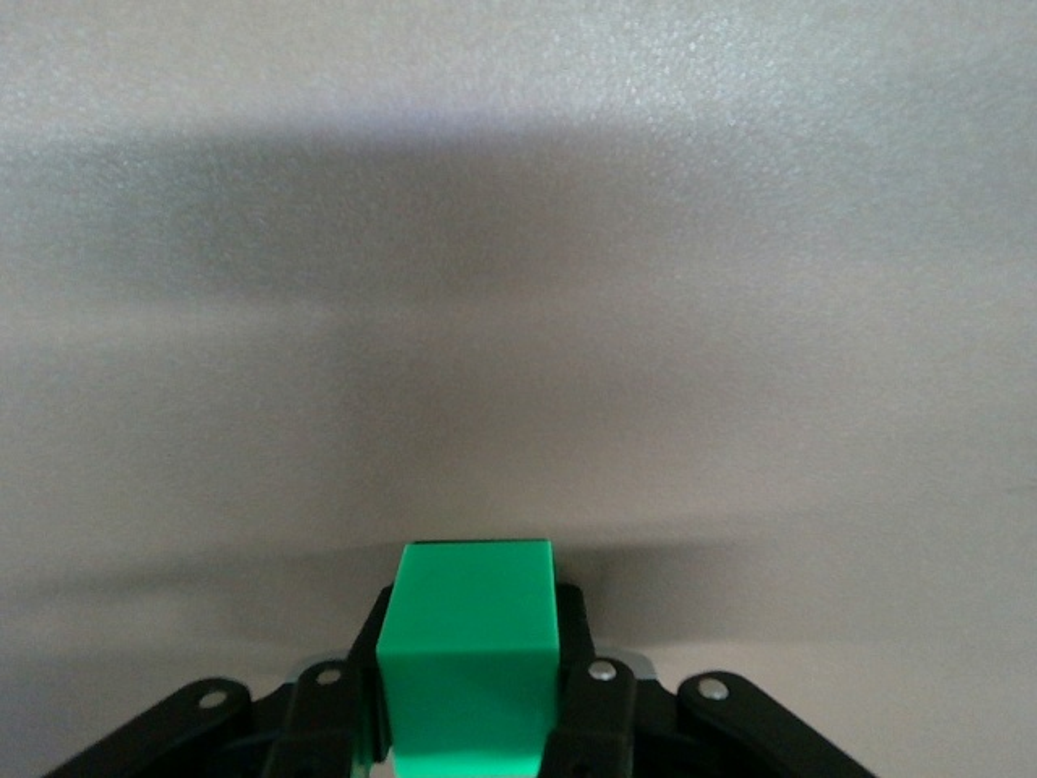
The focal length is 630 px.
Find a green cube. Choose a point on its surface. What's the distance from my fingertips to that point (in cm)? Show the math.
Where the fingertips would meet: pixel (481, 620), depth ≈ 16.4 cm
Green cube: pixel (470, 631), depth ≈ 12.1 cm
Ahead = object depth - fingertip depth = 12.1 - 16.4 = -4.3 cm
Right of the fingertips ≈ 0.1 cm
Down from the fingertips ≈ -1.3 cm
Distance = √(ahead² + right² + down²) = √((-4.3)² + 0.1² + (-1.3)²) = 4.5 cm
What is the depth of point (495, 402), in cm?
13.0
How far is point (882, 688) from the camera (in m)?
0.155
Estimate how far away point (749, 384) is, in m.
0.127
